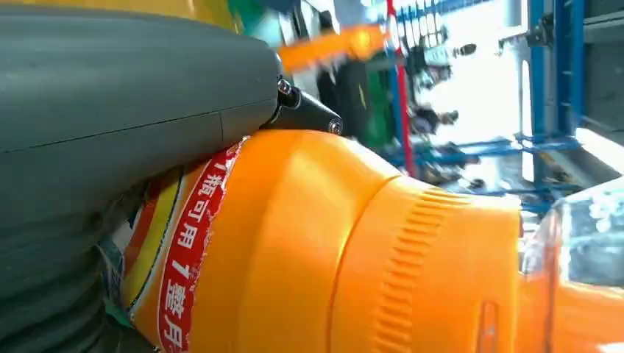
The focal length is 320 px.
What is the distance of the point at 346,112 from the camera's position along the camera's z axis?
983 mm

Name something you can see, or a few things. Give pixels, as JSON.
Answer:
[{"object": "bottle", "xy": [331, 250]}]
